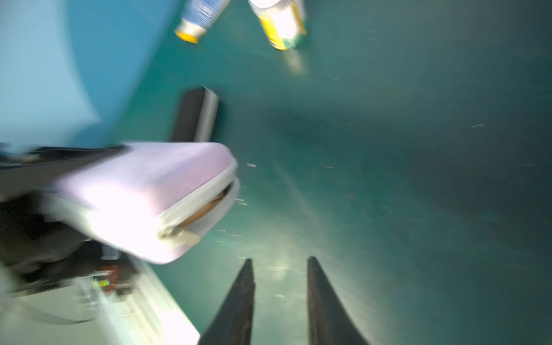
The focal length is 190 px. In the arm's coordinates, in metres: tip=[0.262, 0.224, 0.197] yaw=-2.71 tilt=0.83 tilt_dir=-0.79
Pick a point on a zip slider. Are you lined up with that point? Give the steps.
Zip slider: at (168, 234)
Going straight down, the gripper lands at: (325, 246)
Offset right in the image ~ -0.050 m
Offset up in the image ~ 0.016 m
Image right, in the arm's axes = (cos(yaw), sin(yaw)) = (cos(-2.71), sin(-2.71)) = (-0.908, -0.418)
Image up, in the arm's axes = (-sin(yaw), cos(yaw)) = (0.418, -0.908)
Move = offset right * image right + offset up * image up = -0.050 * (-0.908, -0.418) + 0.016 * (0.418, -0.908) = (0.052, 0.006) m
New position = tip + move = (0.262, 0.224) + (0.052, 0.006) = (0.314, 0.230) m
Distance to move = sqrt(0.052**2 + 0.006**2) = 0.052 m
Lined up (within 0.02 m)? 0.052 >= 0.02, so no
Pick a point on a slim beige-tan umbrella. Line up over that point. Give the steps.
Slim beige-tan umbrella: at (208, 209)
Going straight down, the gripper lands at: (325, 246)
Offset right in the image ~ -0.043 m
Offset up in the image ~ 0.030 m
Image right, in the arm's axes = (cos(yaw), sin(yaw)) = (cos(-2.71), sin(-2.71)) = (-0.908, -0.418)
Image up, in the arm's axes = (-sin(yaw), cos(yaw)) = (0.418, -0.908)
Move = offset right * image right + offset up * image up = -0.043 * (-0.908, -0.418) + 0.030 * (0.418, -0.908) = (0.052, -0.009) m
New position = tip + move = (0.262, 0.224) + (0.052, -0.009) = (0.314, 0.215) m
Distance to move = sqrt(0.052**2 + (-0.009)**2) = 0.053 m
Already lined up (within 0.02 m)? 0.053 >= 0.02, so no
